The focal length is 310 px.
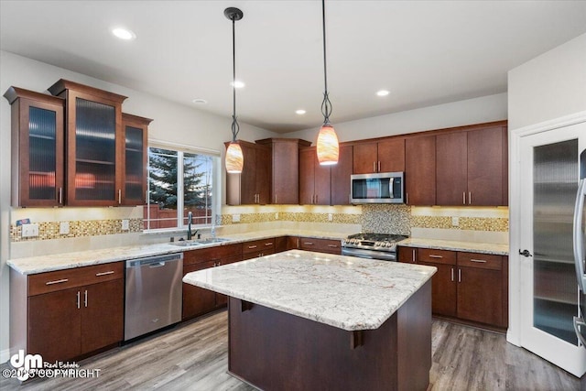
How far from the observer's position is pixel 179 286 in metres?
3.43

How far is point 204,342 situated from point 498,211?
3710mm

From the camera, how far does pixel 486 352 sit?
286 centimetres

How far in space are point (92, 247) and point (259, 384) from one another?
2.29 m

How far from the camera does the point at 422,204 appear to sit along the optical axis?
13.3ft

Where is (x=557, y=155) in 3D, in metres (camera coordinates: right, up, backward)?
(2.30, 0.35, -2.67)

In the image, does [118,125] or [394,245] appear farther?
[394,245]

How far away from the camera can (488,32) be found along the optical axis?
239 centimetres

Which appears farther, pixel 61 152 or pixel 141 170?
pixel 141 170

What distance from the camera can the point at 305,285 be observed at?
1892mm

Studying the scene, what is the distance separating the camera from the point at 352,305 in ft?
4.98

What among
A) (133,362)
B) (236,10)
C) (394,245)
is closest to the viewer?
(236,10)

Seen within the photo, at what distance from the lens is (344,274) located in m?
2.17

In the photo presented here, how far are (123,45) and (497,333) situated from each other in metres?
4.57

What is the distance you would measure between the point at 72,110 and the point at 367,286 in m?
2.97

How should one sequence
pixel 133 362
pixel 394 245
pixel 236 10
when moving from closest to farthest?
pixel 236 10 < pixel 133 362 < pixel 394 245

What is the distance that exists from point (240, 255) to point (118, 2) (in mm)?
3038

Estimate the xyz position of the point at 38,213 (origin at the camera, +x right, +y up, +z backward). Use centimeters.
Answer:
(-239, -17, -288)

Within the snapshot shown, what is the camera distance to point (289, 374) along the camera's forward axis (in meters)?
2.08

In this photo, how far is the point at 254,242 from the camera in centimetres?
438

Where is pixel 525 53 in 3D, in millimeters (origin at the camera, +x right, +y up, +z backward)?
(2072, 1267, -2730)

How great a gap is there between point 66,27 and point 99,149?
1.10 metres

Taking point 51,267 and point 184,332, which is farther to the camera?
point 184,332
